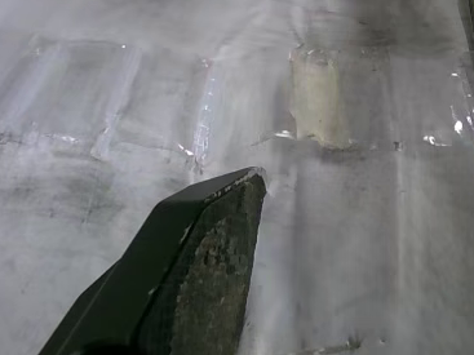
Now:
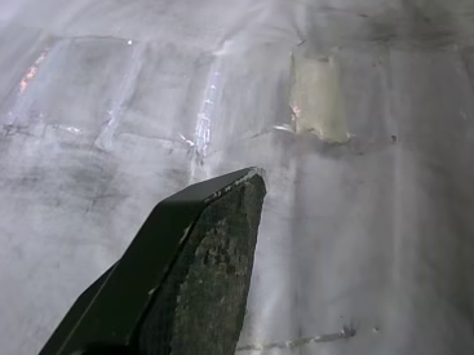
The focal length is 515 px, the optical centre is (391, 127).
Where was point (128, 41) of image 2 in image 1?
[122, 46]
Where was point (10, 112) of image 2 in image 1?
[1, 121]
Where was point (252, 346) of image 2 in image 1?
out of view
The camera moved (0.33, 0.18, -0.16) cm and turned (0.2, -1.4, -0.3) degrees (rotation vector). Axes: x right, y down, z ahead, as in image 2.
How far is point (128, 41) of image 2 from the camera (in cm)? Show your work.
Same point in image 1: (122, 46)
Lens distortion: small
Corrected for the turn = (122, 46) rotated by (-0.2, 1.4, 0.3) degrees = (138, 47)
Parallax in x = 138 − 128 = 10 px
Pixels from centre = 138 − 391 = -253 px
Depth = (focal length × move right − pixels from centre × move ahead) ÷ parallax = (515 × 0.33 − (-253) × (-0.16)) ÷ 10 = (169.95 − 40.48) ÷ 10 = 129.47 ÷ 10 = 12.9 cm
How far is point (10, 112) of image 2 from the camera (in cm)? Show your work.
Same point in image 1: (1, 121)
Lens distortion: too large to triangulate
Depth ≈ 10.9 cm
